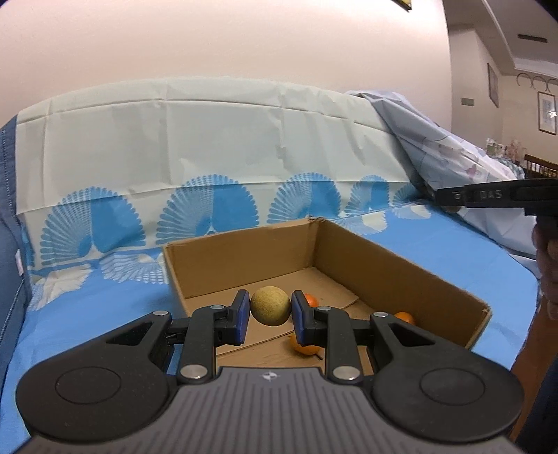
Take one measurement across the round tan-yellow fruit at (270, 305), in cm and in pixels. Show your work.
True span ≈ 2.2 cm
Opposite edges: (270, 286), (270, 326)
Span in the image = 326 − 286 = 40 px
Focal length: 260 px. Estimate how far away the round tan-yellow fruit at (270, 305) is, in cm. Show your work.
Distance = focal length × true span ÷ span in the image = 260 × 2.2 ÷ 40 = 14.3 cm
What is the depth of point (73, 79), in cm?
47.7
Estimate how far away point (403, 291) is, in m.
0.333
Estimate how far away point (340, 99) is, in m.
0.796
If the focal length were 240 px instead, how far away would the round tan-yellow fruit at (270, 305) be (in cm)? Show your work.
Distance = focal length × true span ÷ span in the image = 240 × 2.2 ÷ 40 = 13.2 cm
